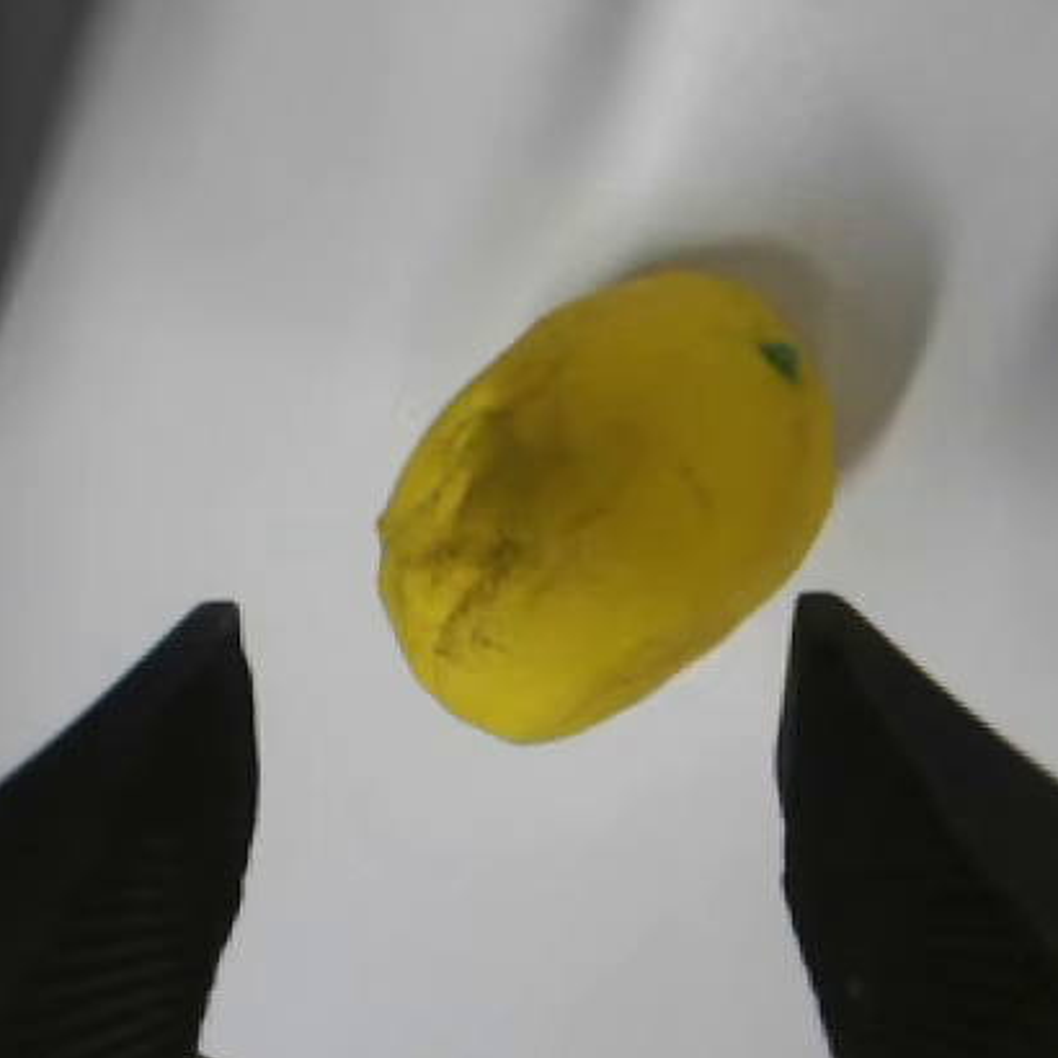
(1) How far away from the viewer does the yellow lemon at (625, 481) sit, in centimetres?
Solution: Roughly 14 centimetres
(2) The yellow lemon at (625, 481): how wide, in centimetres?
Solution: Roughly 4 centimetres
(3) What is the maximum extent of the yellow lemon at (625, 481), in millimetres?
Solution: Roughly 62 millimetres
